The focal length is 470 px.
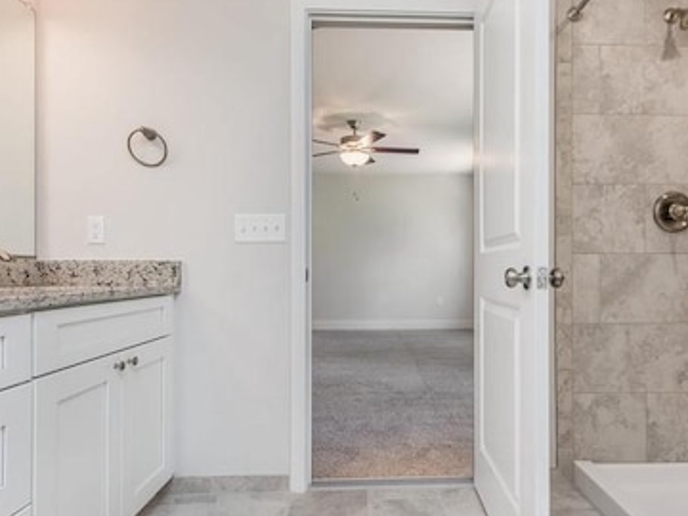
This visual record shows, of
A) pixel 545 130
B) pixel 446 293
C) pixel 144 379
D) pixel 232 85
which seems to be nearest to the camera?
pixel 545 130

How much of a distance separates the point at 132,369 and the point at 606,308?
1.86 meters

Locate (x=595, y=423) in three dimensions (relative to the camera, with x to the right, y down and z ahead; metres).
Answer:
(1.09, 0.71, 1.89)

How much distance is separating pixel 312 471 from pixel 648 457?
1.46m

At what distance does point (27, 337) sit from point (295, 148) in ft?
3.71

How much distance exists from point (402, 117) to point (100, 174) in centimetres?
352

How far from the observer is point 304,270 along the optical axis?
6.32ft

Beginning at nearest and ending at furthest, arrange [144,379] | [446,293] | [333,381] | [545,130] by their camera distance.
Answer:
[545,130]
[144,379]
[333,381]
[446,293]

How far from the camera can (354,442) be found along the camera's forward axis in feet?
7.92

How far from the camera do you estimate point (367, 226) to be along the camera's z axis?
7576 millimetres

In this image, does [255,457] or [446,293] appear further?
[446,293]

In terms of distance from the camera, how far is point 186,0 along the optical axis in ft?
6.70

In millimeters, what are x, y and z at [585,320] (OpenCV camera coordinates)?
(1046, 269, 1916)

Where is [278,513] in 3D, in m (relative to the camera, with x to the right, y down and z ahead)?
(-0.24, 0.95, 1.73)

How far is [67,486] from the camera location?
50.5 inches

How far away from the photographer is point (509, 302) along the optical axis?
4.51 feet

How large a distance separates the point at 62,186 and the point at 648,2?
2539 millimetres

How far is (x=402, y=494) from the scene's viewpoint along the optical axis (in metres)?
1.83

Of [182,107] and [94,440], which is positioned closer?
[94,440]

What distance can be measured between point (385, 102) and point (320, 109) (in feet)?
2.10

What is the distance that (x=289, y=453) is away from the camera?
75.6 inches

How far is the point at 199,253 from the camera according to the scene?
1997 millimetres

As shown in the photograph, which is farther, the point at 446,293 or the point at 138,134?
the point at 446,293
